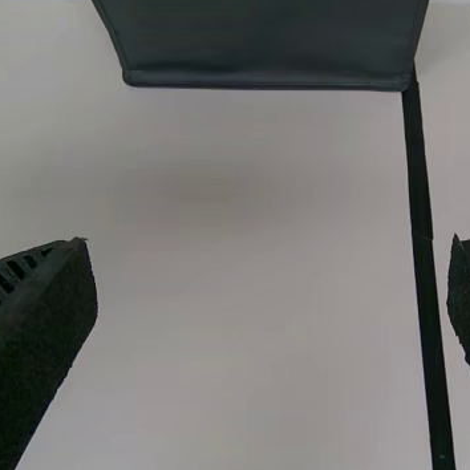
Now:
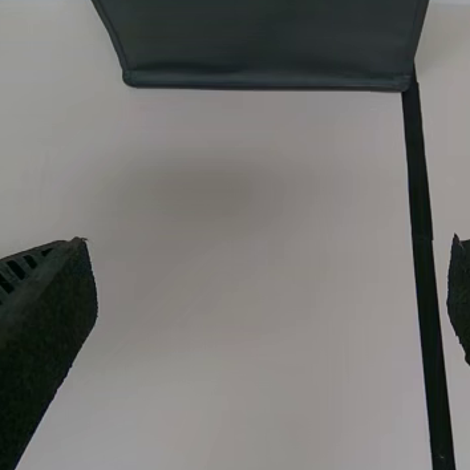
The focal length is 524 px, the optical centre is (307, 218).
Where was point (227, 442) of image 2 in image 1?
[227, 442]
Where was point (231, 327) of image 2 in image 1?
[231, 326]
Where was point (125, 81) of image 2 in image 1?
[125, 81]
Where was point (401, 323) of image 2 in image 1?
[401, 322]
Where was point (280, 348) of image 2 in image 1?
[280, 347]
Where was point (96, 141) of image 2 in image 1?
[96, 140]
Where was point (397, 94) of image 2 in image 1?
[397, 94]
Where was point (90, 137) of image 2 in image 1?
[90, 136]
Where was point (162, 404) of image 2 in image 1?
[162, 403]
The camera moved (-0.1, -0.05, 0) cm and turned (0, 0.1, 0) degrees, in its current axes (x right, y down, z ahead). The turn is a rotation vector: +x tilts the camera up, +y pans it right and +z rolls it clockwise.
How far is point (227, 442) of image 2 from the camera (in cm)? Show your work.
In image 1: (227, 442)
Lens distortion: small
Without the rotation = (227, 442) rotated by (0, -0.1, 0) degrees = (226, 442)
Shift in x = 226 − 227 = -1 px, too small to triangulate
Depth ≈ 39.2 cm
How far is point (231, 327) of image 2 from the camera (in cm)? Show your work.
In image 1: (231, 326)
Lens distortion: small
Without the rotation = (231, 326) rotated by (0, -0.1, 0) degrees = (230, 326)
Shift in x = 230 − 231 = -1 px, too small to triangulate
Depth ≈ 43.0 cm
